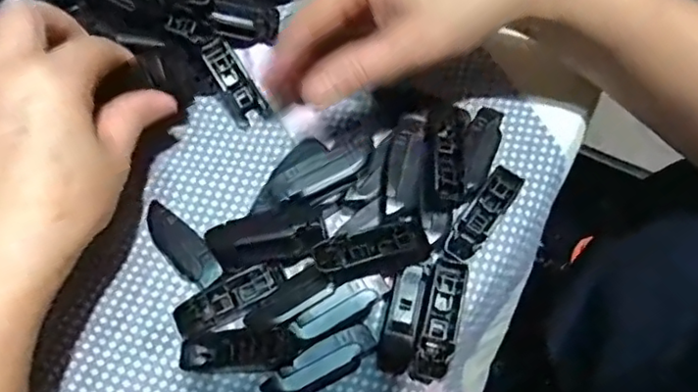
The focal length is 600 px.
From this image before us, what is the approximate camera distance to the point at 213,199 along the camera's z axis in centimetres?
32.0

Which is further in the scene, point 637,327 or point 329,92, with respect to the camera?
point 637,327

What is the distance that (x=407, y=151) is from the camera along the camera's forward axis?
11.54 inches

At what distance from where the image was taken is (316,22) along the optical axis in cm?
27.6

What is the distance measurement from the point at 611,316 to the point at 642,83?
0.234 meters

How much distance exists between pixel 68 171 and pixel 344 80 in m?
0.122

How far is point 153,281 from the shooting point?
0.305 metres

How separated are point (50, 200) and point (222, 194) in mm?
106

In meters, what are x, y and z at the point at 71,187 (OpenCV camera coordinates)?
(-0.108, -0.003, 0.232)

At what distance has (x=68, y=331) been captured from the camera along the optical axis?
0.294 m

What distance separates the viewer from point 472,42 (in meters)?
0.265

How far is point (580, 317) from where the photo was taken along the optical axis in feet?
1.587

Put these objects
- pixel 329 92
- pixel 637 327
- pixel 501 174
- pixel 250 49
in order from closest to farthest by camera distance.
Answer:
pixel 329 92 < pixel 501 174 < pixel 250 49 < pixel 637 327

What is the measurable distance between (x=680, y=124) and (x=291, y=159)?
0.200 meters

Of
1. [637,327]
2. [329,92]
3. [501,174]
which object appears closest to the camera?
[329,92]

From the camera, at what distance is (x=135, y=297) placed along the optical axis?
0.991 ft

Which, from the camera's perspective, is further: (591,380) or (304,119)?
(591,380)

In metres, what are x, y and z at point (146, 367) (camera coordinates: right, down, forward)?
(-0.097, 0.083, 0.288)

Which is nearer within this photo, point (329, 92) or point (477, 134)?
point (329, 92)

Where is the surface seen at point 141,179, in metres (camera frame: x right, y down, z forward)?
(-0.113, -0.009, 0.326)

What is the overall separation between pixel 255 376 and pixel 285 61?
5.96 inches

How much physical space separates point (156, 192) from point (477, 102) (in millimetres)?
185

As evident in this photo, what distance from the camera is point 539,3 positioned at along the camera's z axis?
263 mm
